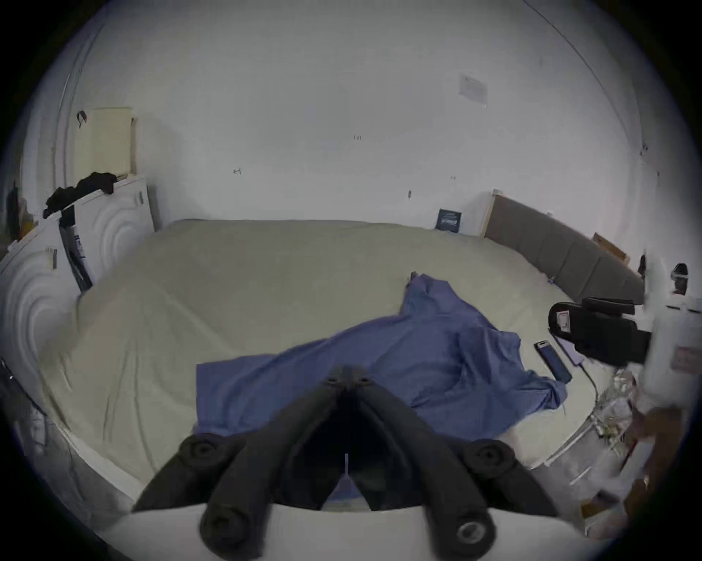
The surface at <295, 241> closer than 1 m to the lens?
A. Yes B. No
A
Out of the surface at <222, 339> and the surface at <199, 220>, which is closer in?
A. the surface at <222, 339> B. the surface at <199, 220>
A
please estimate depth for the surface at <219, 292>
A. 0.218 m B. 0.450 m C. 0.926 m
B
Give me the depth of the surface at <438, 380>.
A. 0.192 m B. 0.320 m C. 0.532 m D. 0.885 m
B
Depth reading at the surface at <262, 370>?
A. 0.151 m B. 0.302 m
B
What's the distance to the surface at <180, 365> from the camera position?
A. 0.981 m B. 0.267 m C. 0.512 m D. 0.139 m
B
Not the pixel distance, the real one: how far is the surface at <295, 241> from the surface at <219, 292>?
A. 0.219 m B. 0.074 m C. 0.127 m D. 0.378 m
D
